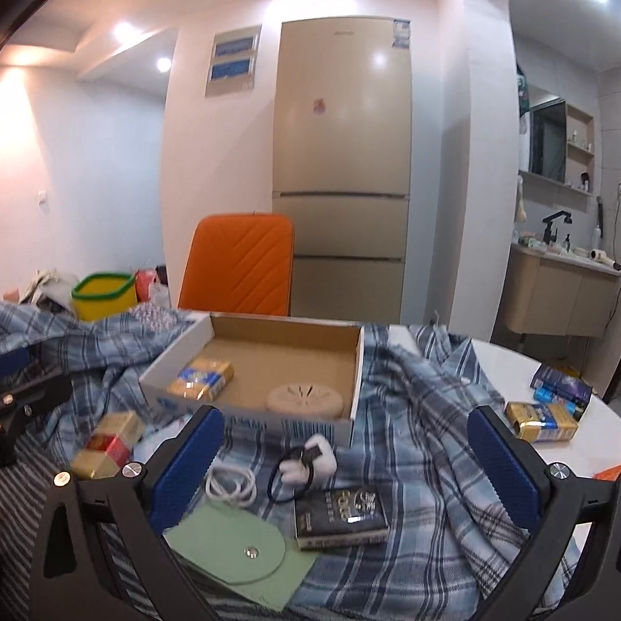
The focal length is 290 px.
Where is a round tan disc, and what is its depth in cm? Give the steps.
Pixel: (291, 400)
Edges: (267, 396), (343, 403)
Span in pixels = √((343 − 267)² + (403 − 396)²) = 76 px
Actual span ≈ 7.7 cm
Distance = focal length × actual span / span in pixels = 290 × 7.7 / 76 = 29.4 cm
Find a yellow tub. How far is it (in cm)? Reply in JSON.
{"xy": [102, 294], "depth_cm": 38.4}
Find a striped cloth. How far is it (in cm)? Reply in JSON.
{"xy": [453, 542], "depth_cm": 16.3}
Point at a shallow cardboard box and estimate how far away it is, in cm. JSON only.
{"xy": [273, 352], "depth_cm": 40.3}
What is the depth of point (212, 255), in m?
0.733
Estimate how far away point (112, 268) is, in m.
2.321
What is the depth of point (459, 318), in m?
1.256
